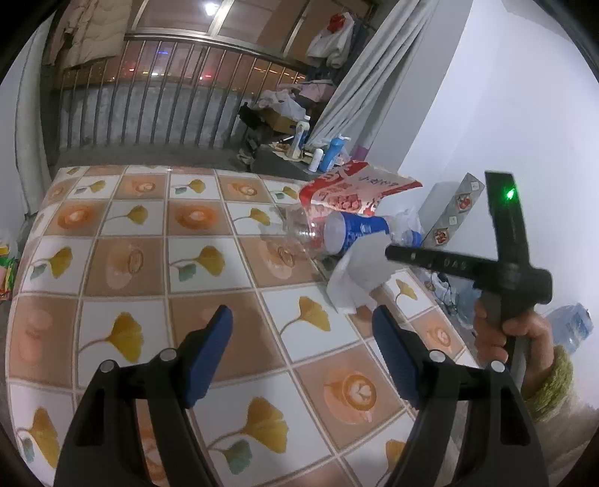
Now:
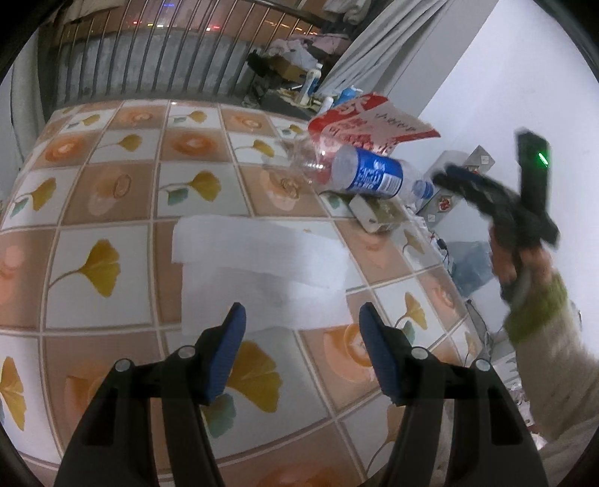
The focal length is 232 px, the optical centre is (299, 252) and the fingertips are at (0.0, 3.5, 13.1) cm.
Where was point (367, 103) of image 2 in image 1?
[349, 170]
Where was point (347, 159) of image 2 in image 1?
[336, 227]
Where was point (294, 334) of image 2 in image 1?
[297, 389]
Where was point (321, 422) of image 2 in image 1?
[326, 458]
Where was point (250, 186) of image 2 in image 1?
[250, 258]
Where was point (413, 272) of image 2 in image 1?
[406, 320]
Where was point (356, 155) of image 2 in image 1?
[344, 221]
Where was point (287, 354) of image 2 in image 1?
[292, 406]
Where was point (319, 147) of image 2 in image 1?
[311, 214]
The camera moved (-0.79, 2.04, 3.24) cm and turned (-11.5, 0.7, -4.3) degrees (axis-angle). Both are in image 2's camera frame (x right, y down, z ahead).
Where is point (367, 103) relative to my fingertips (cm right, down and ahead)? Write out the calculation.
Match in image 1: (349, 170)
Lens distortion: too large to triangulate
Estimated depth ≈ 22.8 cm
Right of the camera ≈ 8.0 cm
Down from the camera ≈ -17.7 cm
From the fingertips = (right, down, depth) − fingertips = (8.0, -17.7, 22.8) − (0.0, 3.5, 13.1) = (8.0, -21.2, 9.7) cm
Would the fingertips close on that exact spot? no
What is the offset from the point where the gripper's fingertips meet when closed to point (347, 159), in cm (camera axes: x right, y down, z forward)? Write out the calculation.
Match in image 1: (336, 227)
Lens distortion: too large to triangulate
Estimated depth ≈ 26.0 cm
Right of the camera ≈ 5.8 cm
Down from the camera ≈ -11.1 cm
From the fingertips = (right, down, depth) − fingertips = (5.8, -11.1, 26.0) − (0.0, 3.5, 13.1) = (5.8, -14.6, 12.9) cm
Would the fingertips close on that exact spot? no
